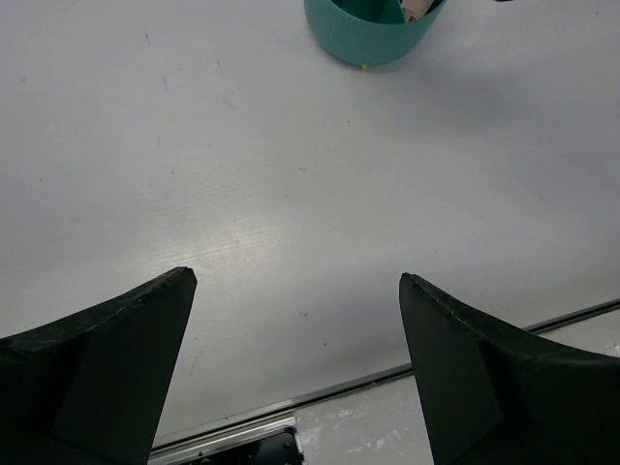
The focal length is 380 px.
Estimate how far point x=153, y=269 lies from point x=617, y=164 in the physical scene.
approximately 557 millimeters

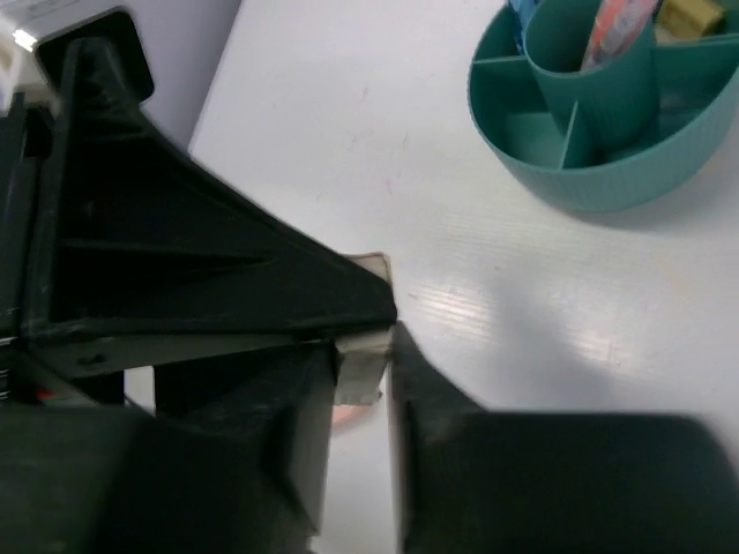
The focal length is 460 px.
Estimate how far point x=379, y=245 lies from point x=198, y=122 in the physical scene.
approximately 405 millimeters

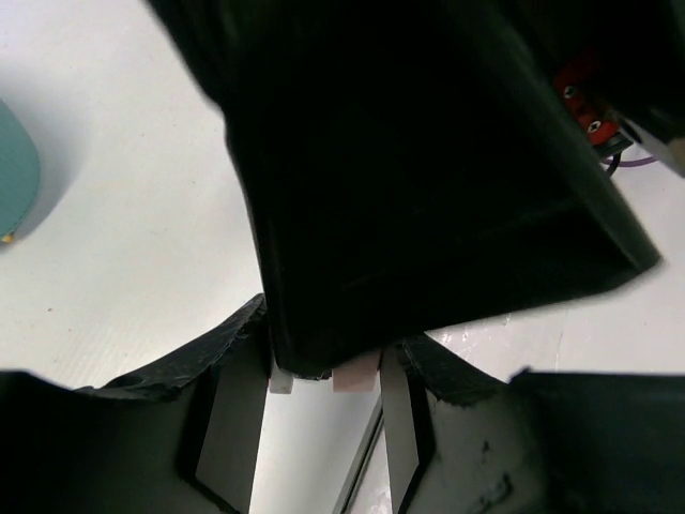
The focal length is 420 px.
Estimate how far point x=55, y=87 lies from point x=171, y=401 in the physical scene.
approximately 439 millimeters

